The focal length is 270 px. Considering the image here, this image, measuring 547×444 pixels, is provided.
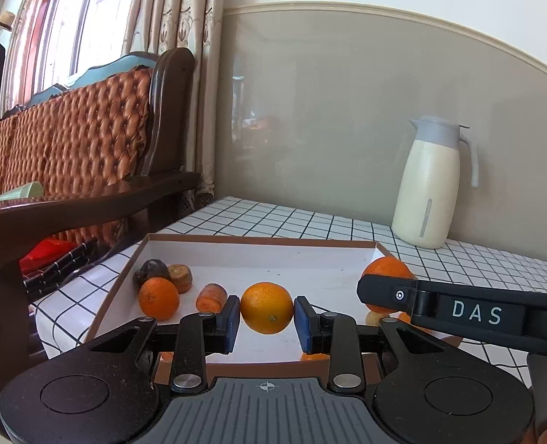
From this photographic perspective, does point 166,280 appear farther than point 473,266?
No

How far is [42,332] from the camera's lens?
0.633 ft

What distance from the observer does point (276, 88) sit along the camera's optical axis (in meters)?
0.631

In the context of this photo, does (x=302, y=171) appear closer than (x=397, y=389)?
No

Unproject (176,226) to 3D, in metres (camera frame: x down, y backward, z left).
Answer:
(0.007, -0.483, 0.180)

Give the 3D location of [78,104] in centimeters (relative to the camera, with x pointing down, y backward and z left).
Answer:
(-36.7, -61.4, 58.6)

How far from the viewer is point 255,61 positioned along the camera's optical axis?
2.040 ft

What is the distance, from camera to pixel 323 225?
0.563 m

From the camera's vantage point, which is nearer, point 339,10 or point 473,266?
point 473,266

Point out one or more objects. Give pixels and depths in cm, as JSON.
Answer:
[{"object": "shallow white tray", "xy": [231, 257], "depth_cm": 35.4}, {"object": "cream thermos jug", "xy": [430, 186], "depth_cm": 46.4}, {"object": "brown chunk", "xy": [181, 277], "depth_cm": 28.7}, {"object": "checked tabletop", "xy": [468, 262], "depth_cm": 44.9}, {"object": "bright orange", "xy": [267, 308], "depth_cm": 13.7}]

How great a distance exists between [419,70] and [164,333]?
2.316 ft

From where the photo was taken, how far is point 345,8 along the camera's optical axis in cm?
51.2

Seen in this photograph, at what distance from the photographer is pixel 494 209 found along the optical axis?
533 mm

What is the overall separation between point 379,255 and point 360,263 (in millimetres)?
31

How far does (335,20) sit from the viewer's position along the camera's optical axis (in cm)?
53.3

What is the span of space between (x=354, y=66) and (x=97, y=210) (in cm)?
62.4

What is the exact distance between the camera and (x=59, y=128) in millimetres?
650

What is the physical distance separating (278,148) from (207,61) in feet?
0.996
